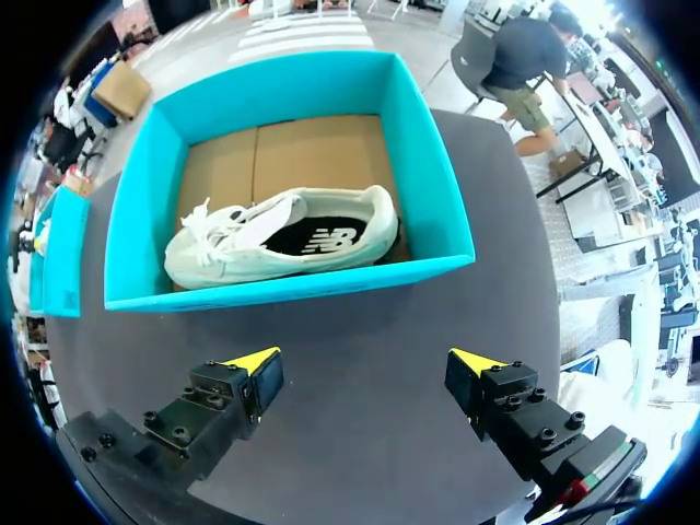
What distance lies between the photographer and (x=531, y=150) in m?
0.971

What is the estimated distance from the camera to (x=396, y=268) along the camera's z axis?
16.0 cm

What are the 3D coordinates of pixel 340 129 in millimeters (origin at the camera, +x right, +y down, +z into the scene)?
(-40, -226, 323)

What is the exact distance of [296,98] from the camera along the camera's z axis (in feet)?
0.887

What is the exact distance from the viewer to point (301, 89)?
0.828 ft

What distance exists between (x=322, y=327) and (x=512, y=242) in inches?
13.29

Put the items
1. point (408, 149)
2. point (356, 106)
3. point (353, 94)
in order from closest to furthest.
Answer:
point (408, 149) < point (353, 94) < point (356, 106)

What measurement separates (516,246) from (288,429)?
1.524ft

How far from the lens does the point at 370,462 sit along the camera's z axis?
0.836ft

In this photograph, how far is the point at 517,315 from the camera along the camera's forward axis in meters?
0.320

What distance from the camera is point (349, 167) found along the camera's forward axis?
0.314 metres

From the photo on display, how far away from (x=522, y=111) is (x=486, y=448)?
142.3 centimetres

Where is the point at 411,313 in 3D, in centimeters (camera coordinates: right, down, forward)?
(6.2, 5.9, 29.8)

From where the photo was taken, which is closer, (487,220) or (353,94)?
(353,94)

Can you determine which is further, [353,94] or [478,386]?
[353,94]

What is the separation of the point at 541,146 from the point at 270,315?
150.5cm

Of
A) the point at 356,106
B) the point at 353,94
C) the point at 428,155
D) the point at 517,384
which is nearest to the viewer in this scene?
the point at 517,384

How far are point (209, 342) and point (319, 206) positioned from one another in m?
0.241

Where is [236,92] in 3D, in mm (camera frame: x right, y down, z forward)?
(-186, -256, 220)

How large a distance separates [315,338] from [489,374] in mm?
242

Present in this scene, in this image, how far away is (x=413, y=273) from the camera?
0.177 m

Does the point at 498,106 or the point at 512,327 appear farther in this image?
the point at 498,106

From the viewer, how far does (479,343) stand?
0.303 m
